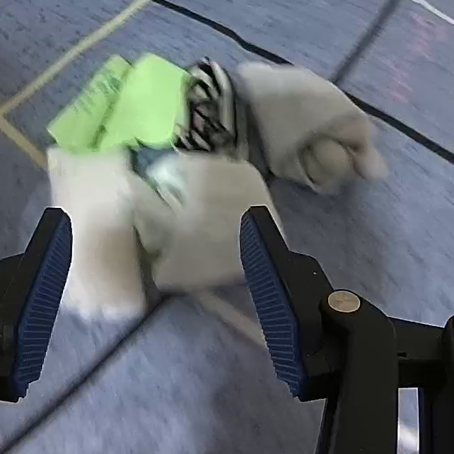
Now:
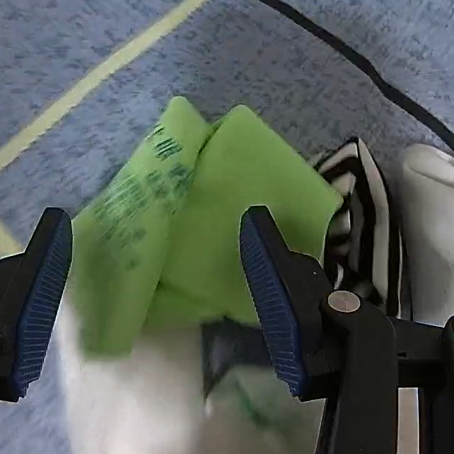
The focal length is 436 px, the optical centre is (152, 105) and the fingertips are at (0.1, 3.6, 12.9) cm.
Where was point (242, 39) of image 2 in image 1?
[155, 28]
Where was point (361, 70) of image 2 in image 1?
[228, 36]
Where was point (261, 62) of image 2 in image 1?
[165, 38]
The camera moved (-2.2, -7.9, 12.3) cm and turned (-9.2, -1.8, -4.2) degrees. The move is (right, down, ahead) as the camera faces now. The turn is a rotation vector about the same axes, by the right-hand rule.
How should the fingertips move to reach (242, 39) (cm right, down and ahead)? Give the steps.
Match in image 1: (155, 28)
Lens distortion: small
Without the rotation = (155, 28) rotated by (9.2, 1.8, 4.2) degrees = (178, -46)
Shift in y = -46 − 39 = -85 px
Pixels from centre = -46 − 105 = -151 px
Depth = (focal length × move down − pixels from centre × move ahead) ÷ shift = (436 × (-7.9) − (-151) × 12.3) ÷ (-85) = (-3444.4 − (-1857.3)) ÷ (-85) = -1587.1 ÷ (-85) = 18.7 cm
Right of the camera = (x − centre x) × depth ÷ focal length = (242 − 152) × 18.7 ÷ 436 = 3.9 cm
Down from the camera = (y − centre y) × depth ÷ focal length = (39 − 105) × 18.7 ÷ 436 = -2.8 cm
Offset = (right, down, depth) − fingertips = (3.9, -2.8, 18.7) − (0.1, 3.6, 12.9) = (3.8, -6.4, 5.8) cm
Would the fingertips close on that exact spot? no
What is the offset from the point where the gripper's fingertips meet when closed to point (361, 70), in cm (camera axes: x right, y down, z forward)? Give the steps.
Match in image 1: (228, 36)
Lens distortion: too large to triangulate
Depth by eye ≈ 17.6 cm
Right of the camera ≈ 9.2 cm
Down from the camera ≈ -1.6 cm
Offset = (right, down, depth) − fingertips = (9.2, -1.6, 17.6) − (0.1, 3.6, 12.9) = (9.1, -5.2, 4.7) cm
Would the fingertips close on that exact spot? no
